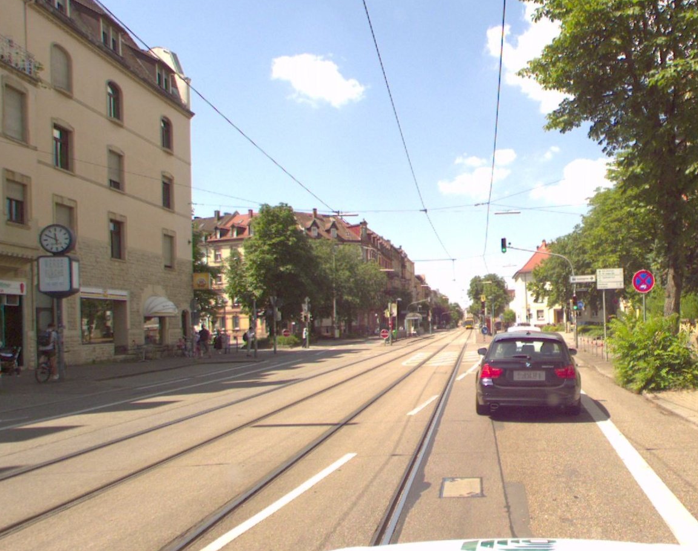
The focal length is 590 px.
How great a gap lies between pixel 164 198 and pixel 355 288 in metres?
38.6

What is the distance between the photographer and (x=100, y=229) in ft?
107

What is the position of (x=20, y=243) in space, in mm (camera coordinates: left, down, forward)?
(11474, -1032, 25710)

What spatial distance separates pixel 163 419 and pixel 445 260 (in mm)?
27708

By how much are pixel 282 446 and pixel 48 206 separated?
2437cm

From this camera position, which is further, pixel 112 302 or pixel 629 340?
pixel 112 302

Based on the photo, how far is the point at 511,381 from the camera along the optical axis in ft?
28.4

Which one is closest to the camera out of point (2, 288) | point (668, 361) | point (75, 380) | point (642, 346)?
point (668, 361)

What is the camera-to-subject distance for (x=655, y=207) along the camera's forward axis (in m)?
12.3

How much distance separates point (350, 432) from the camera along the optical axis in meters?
8.60

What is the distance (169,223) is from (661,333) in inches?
1257

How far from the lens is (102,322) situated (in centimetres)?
3407

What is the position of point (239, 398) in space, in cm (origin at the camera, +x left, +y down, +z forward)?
(231, 282, 1438)

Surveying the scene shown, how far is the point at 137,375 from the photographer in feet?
85.3

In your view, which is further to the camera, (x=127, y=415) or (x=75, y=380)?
(x=75, y=380)

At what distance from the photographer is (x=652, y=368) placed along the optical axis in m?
12.0

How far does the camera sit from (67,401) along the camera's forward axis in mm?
18228

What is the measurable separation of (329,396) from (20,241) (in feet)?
55.6

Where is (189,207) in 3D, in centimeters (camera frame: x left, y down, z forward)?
(933, -414, 4146)

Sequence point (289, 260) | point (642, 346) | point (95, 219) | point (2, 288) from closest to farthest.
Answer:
point (642, 346) < point (2, 288) < point (95, 219) < point (289, 260)

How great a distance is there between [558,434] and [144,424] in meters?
7.09

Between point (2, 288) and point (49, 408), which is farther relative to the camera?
point (2, 288)

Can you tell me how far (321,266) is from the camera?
64100 millimetres
